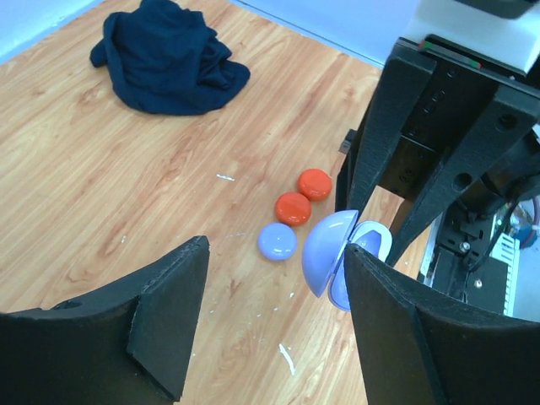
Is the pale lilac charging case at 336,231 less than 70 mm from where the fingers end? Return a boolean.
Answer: true
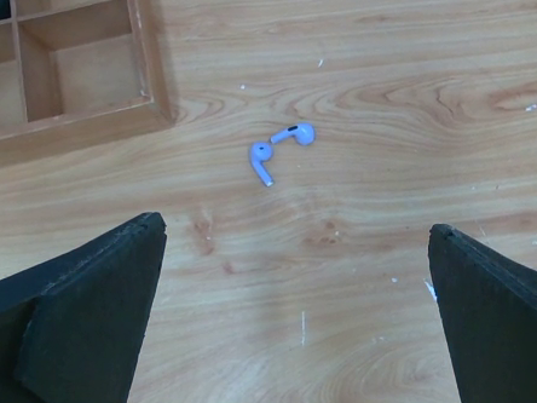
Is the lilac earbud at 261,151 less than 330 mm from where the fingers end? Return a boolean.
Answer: true
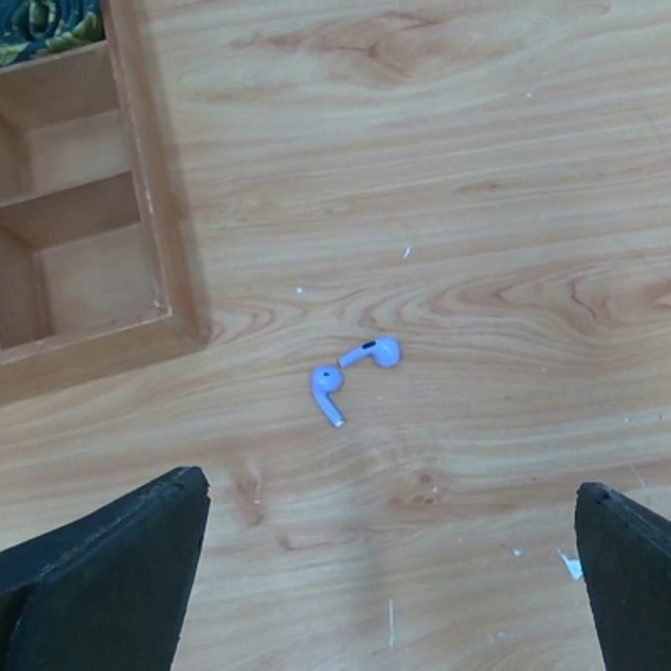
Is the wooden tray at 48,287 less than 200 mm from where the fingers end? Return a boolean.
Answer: false
